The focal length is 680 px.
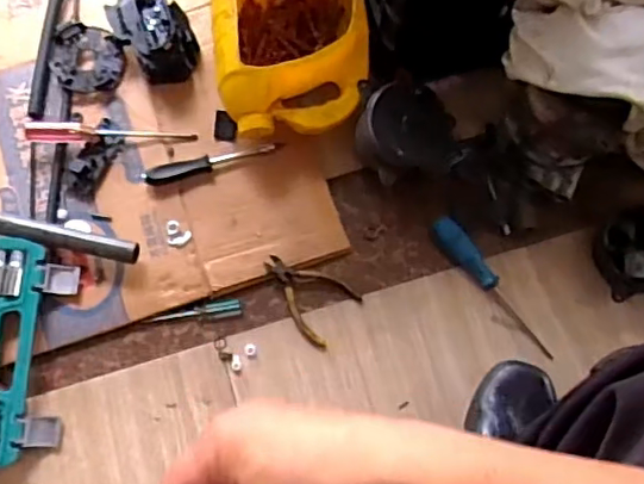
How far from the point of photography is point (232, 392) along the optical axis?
0.769m

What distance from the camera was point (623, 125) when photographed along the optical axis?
0.692m

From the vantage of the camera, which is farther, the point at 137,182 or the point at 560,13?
the point at 137,182

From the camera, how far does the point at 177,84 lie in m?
0.844

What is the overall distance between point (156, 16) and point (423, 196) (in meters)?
0.384

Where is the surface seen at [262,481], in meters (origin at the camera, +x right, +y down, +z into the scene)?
(-0.026, 0.104, 0.298)

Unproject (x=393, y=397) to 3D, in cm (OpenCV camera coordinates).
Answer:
(8.0, 17.6, 77.5)

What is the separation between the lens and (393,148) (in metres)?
0.749

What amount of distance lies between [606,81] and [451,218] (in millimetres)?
242

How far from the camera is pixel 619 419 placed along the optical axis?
16.21 inches

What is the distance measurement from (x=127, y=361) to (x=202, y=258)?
146 mm

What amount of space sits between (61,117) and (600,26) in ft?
2.027

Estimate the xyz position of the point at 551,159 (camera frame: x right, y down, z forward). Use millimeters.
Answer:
(260, -94, 778)

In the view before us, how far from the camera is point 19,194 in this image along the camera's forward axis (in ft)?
2.668

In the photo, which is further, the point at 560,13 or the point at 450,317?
the point at 450,317

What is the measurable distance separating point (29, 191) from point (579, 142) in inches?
24.99

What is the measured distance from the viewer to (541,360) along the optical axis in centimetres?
77.8

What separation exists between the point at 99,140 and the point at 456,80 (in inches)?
17.75

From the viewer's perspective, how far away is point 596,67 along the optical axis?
0.640 m

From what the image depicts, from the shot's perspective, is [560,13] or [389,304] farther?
[389,304]

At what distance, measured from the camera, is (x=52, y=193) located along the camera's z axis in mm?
816
